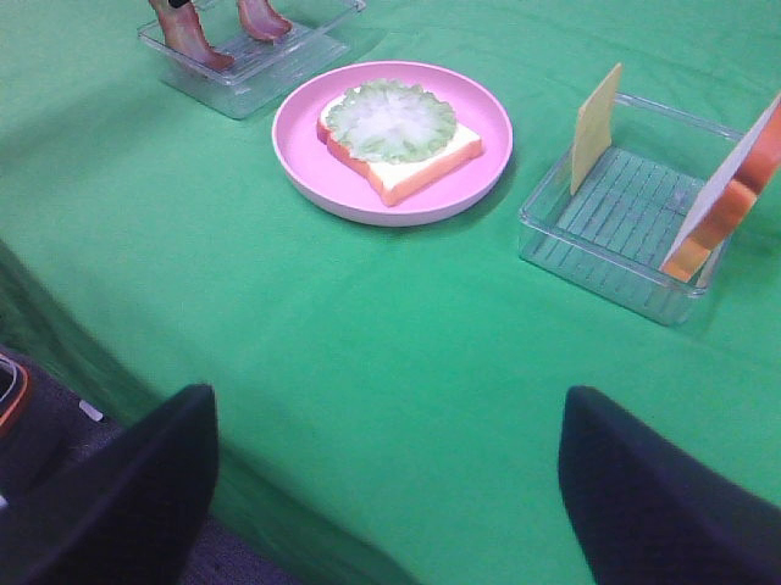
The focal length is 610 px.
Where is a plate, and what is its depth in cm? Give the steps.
Position in the image: (334, 188)
Edges: (273, 143), (511, 143)
Size in pixels = 511 - 273 = 238 px
True size ~ 19.9 cm
Depth = focal length * true size / size in pixels = 610 * 19.9 / 238 = 51.0 cm
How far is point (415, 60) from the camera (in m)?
0.64
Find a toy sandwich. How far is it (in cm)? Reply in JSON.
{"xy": [399, 137], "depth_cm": 51.4}
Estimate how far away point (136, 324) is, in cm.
41.9
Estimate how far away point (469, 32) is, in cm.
68.2
